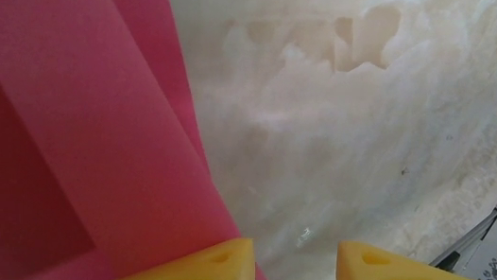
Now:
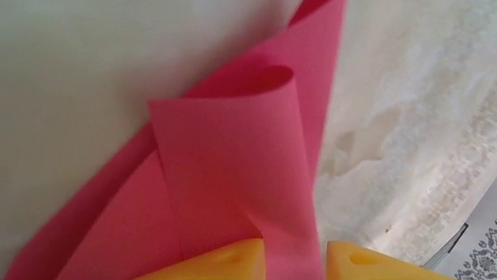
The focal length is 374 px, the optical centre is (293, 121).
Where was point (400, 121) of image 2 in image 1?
[401, 27]
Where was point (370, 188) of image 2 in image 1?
[378, 104]
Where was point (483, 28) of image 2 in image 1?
out of view
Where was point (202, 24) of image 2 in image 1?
out of view
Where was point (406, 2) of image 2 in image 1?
out of view
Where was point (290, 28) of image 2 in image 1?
out of view
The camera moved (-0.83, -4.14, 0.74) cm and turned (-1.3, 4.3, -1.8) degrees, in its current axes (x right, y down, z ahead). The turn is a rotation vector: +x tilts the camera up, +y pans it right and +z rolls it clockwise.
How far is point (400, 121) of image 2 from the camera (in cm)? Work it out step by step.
Match in image 1: (401, 27)
Lens distortion: small
With the camera's turn undone = (401, 27) rotated by (1.3, -4.3, 1.8) degrees = (375, 23)
Parallax in y = 23 - 121 = -98 px
Pixels from centre = 23 - 121 = -98 px
Depth = (focal length · move down - pixels from centre · move ahead) / parallax = (374 · (-4.14) - (-98) · 0.74) / (-98) = (-1548.36 - (-72.52)) / (-98) = -1475.84 / (-98) = 15.1 cm
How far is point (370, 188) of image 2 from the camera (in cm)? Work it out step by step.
Match in image 1: (378, 104)
Lens distortion: small
With the camera's turn undone = (378, 104) rotated by (1.3, -4.3, 1.8) degrees = (350, 98)
Parallax in y = 98 - 188 = -90 px
Pixels from centre = 98 - 121 = -23 px
Depth = (focal length · move down - pixels from centre · move ahead) / parallax = (374 · (-4.14) - (-23) · 0.74) / (-90) = (-1548.36 - (-17.02)) / (-90) = -1531.34 / (-90) = 17.0 cm
